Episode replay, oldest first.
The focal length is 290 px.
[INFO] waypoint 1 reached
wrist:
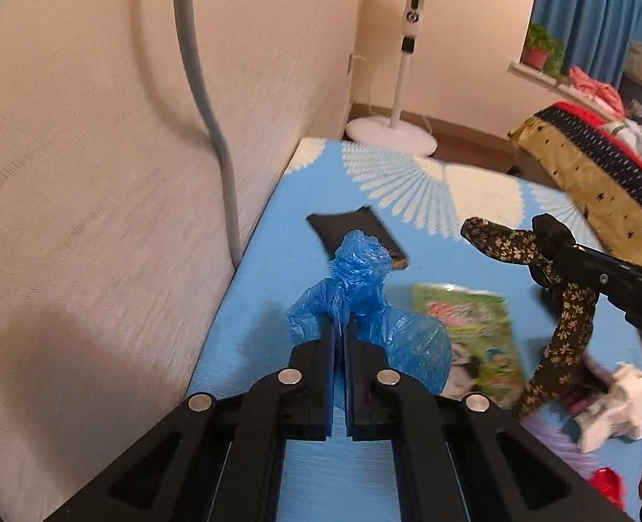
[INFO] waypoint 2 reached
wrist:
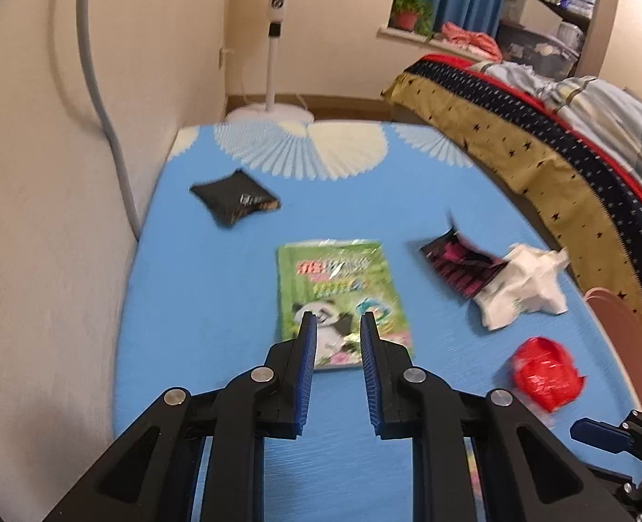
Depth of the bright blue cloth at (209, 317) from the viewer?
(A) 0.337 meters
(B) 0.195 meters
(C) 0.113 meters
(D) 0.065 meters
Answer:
(B)
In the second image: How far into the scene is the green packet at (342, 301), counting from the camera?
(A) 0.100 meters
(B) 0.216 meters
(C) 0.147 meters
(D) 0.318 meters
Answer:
(B)
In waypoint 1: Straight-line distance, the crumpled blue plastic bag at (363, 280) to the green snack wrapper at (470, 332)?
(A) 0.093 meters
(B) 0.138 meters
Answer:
(B)
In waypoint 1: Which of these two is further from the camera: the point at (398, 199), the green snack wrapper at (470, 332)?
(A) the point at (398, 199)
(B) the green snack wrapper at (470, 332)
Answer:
(A)
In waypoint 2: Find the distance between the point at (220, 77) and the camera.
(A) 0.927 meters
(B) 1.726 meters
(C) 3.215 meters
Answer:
(A)
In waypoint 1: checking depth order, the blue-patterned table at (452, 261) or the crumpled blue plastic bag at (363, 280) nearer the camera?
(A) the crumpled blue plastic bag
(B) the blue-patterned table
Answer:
(A)
